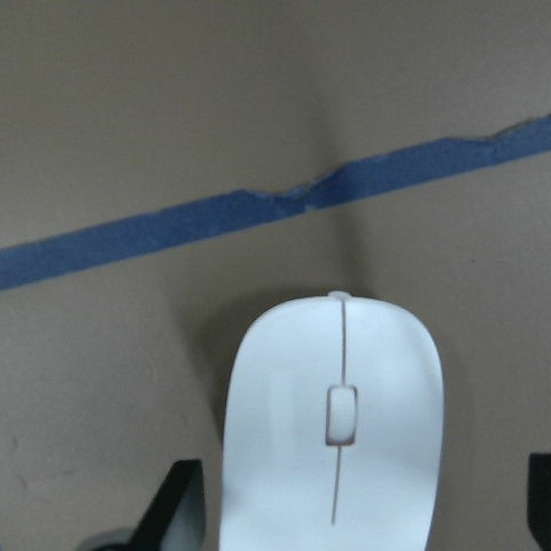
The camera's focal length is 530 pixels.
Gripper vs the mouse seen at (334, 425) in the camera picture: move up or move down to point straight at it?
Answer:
Up.
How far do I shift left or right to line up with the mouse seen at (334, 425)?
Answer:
Left by 9 millimetres.
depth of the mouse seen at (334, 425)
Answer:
About 141 millimetres.
